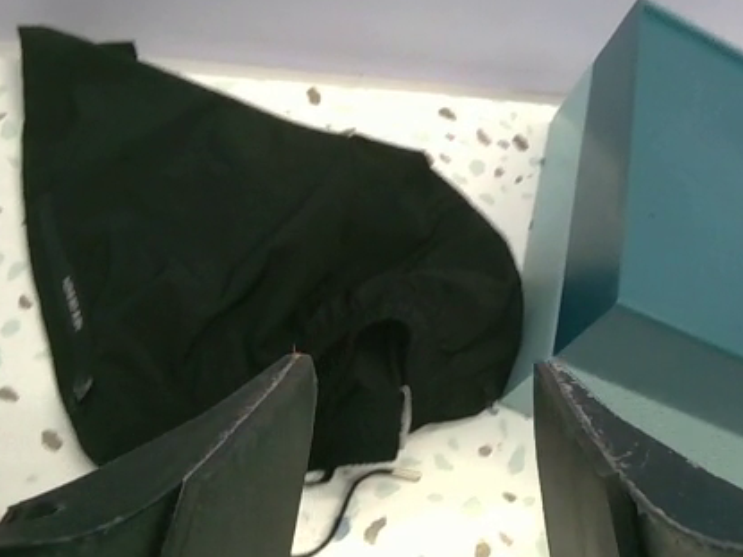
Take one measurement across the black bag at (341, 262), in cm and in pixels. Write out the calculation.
Physical size ~ 33.0 cm
Edge pixels: (26, 243), (518, 274)
Apparent size = sqrt((518 - 26)**2 + (274 - 243)**2) = 493 px
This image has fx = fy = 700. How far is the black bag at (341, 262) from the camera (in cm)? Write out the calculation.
Distance from the camera = focal length * physical size / apparent size = 700 * 33.0 / 493 = 46.9 cm
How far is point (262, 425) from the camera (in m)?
0.11
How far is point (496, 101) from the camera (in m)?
0.71
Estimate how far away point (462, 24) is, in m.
0.65
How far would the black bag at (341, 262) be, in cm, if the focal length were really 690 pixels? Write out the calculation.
Distance from the camera = focal length * physical size / apparent size = 690 * 33.0 / 493 = 46.2 cm
